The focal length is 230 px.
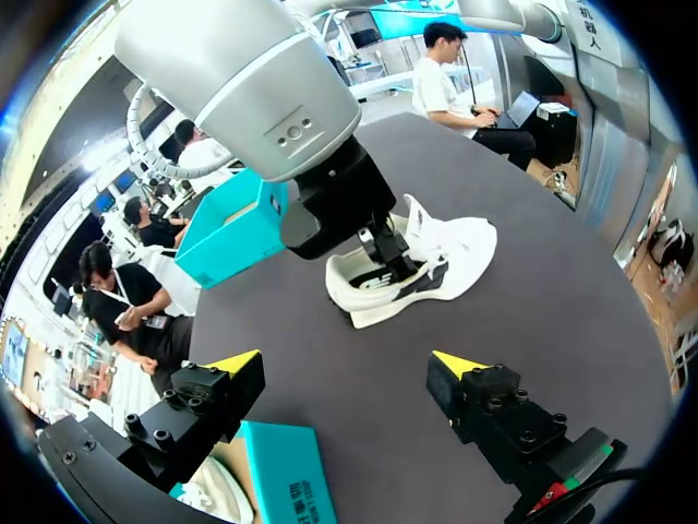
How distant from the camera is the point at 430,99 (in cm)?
91.7

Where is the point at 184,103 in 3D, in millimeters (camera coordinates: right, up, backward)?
(-94, 95, -82)

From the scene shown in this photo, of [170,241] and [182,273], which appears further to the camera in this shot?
[182,273]

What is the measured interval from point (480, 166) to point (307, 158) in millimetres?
565

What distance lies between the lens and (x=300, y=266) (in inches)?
19.69

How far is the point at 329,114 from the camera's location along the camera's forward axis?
11.4 centimetres

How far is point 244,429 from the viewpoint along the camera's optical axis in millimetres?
175

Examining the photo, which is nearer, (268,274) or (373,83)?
(268,274)

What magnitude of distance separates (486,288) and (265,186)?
55.0 cm

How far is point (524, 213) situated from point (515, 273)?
0.526 feet

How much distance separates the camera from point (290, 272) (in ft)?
1.644

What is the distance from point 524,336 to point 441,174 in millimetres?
442

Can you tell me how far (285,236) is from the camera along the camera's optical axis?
224mm

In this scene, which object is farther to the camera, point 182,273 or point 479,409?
point 182,273

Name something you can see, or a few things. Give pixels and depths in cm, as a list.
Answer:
- dark table (326, 370): 33.6 cm
- white shoe (464, 249): 30.4 cm

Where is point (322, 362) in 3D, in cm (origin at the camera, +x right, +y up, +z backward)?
(-3.9, -15.3, -34.7)

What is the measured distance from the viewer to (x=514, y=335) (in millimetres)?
259

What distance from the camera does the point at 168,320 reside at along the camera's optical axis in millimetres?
919
